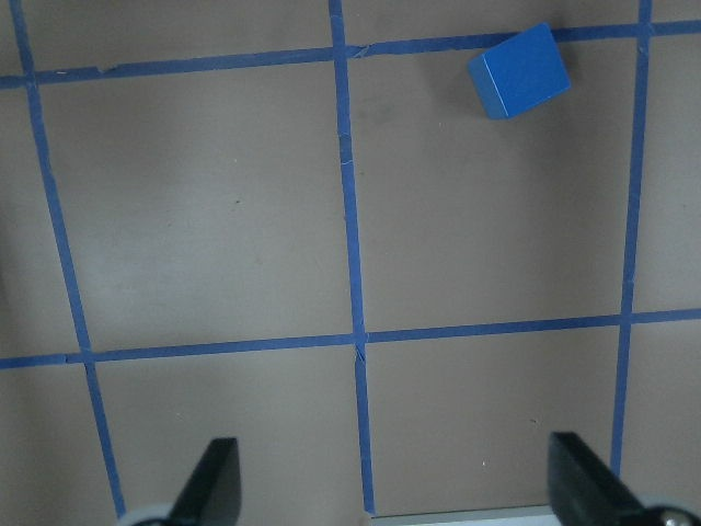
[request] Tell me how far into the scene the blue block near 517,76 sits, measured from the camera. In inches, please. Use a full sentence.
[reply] The distance between the lens and the blue block near 517,76 is 13.8 inches.
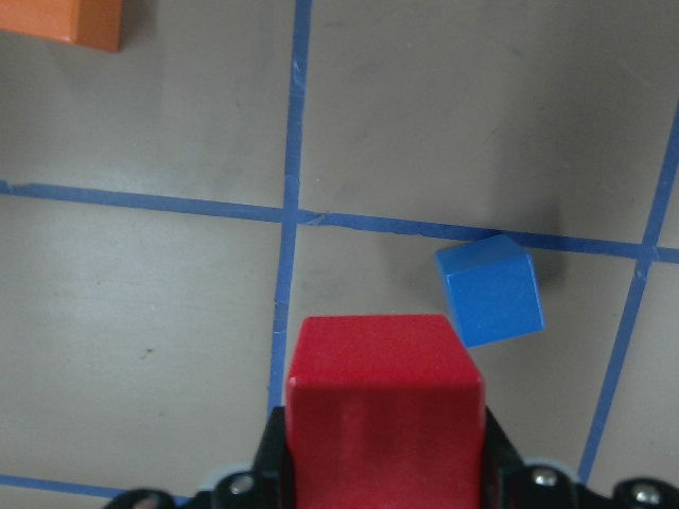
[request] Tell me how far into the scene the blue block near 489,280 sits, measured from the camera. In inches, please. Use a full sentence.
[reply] The distance between the lens and the blue block near 489,280 is 11.0 inches.
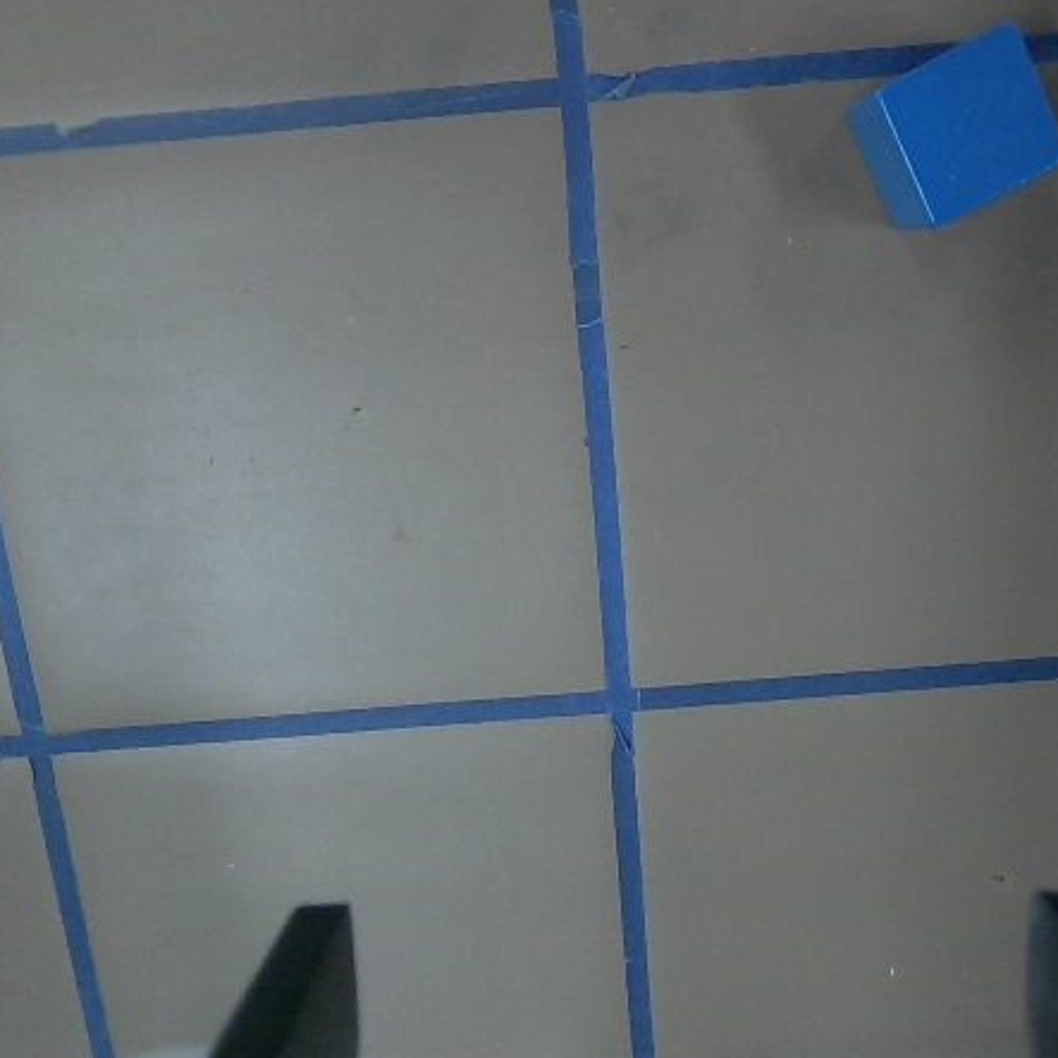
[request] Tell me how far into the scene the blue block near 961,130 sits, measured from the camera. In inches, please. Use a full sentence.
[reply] The distance between the lens and the blue block near 961,130 is 14.1 inches.
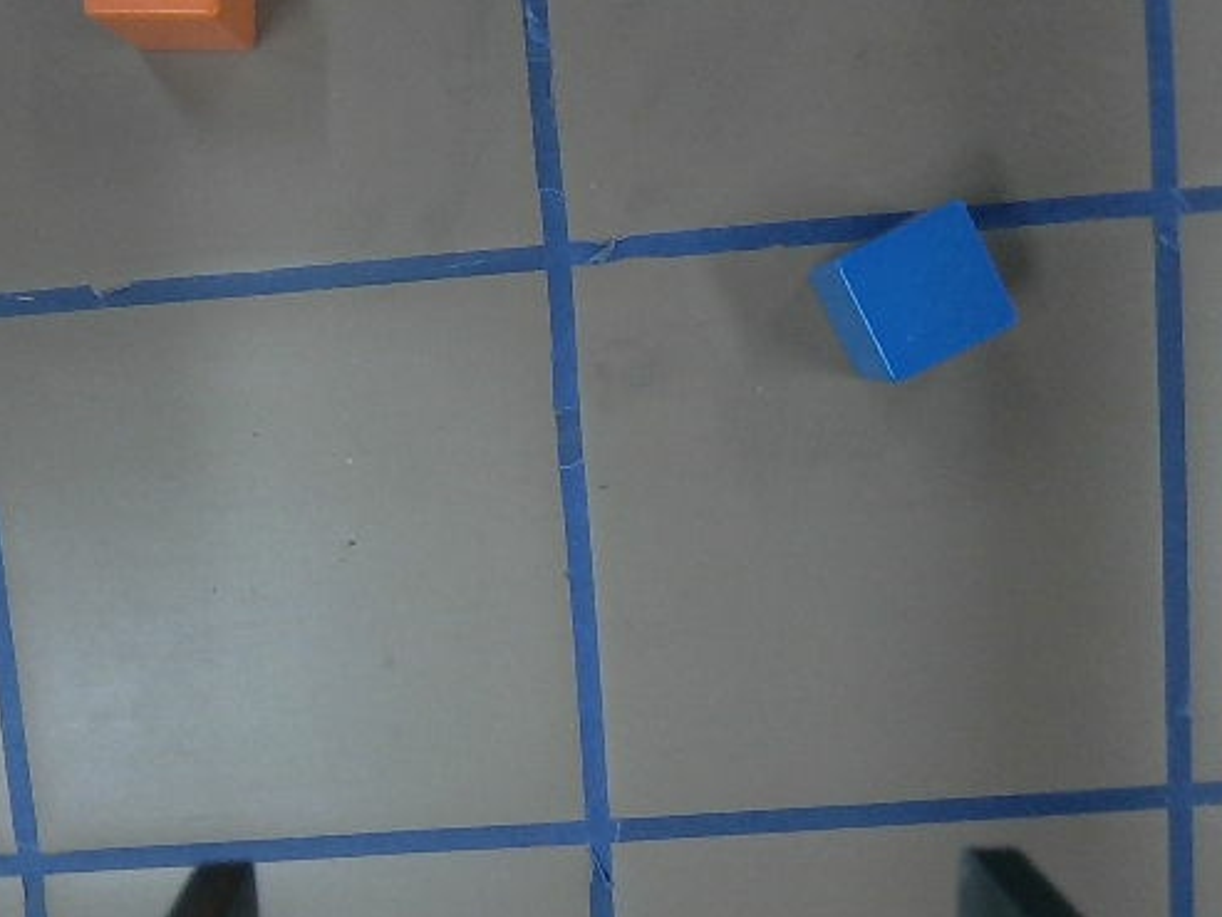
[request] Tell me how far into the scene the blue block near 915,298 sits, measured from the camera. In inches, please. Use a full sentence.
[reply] The distance between the lens and the blue block near 915,298 is 15.9 inches.
